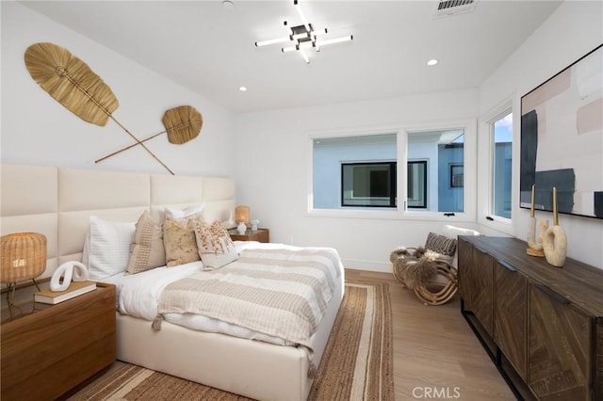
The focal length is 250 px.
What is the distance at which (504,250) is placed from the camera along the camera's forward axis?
192 cm

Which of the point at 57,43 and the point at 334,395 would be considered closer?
the point at 334,395

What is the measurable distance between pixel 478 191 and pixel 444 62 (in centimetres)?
175

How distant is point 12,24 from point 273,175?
3.12m

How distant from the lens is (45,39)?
195 cm

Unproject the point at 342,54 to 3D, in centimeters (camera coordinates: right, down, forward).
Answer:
(41, -148, 253)

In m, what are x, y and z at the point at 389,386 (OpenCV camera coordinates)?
(0.57, 1.21, 1.63)

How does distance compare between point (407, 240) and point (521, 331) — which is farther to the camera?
point (407, 240)

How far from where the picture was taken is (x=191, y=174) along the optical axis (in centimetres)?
345

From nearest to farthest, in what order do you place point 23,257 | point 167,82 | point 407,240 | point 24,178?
point 23,257
point 24,178
point 167,82
point 407,240

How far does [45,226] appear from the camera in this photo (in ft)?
5.93

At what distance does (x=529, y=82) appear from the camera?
7.27 ft

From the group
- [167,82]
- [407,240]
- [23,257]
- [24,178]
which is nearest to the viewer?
[23,257]

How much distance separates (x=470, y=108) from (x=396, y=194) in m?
1.49

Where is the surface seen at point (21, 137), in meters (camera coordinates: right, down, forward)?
(-2.04, -0.46, 1.82)

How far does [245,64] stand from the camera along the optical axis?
273cm

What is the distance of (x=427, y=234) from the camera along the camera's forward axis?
11.9ft

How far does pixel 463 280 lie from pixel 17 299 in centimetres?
351

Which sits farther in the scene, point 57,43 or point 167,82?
point 167,82

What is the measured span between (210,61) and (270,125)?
1.73 metres

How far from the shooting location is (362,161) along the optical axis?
417cm

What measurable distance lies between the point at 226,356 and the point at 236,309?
282mm

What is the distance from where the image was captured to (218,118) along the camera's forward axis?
400 centimetres
